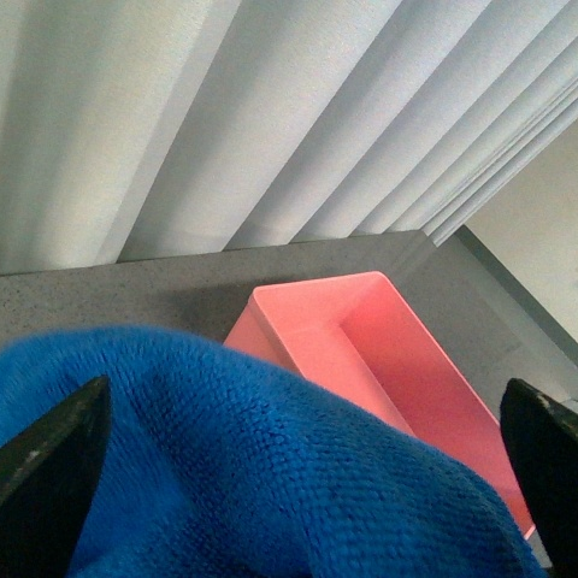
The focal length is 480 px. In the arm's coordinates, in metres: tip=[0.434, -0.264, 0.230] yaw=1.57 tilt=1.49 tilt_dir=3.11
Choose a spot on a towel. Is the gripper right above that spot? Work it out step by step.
Towel: pixel (242, 470)
Spot straight below the gripper: (284, 418)
Offset right in the image ≈ -0.005 m
Offset up in the image ≈ -0.008 m
Image right, in the arm's axes = (cos(yaw), sin(yaw)) = (cos(1.57), sin(1.57)) = (0.001, 1.000)
Image up, in the arm's axes = (-sin(yaw), cos(yaw)) = (-1.000, 0.001)
Move = offset right · image right + offset up · image up = -0.005 · (0.001, 1.000) + (-0.008) · (-1.000, 0.001) = (0.008, -0.005) m
Goal = tip + move = (0.434, -0.264) + (0.008, -0.005) = (0.442, -0.269) m
Distance to move = √(0.008² + (-0.005)²) = 0.009 m
Lined up (within 0.02 m)? 0.009 < 0.02, so yes
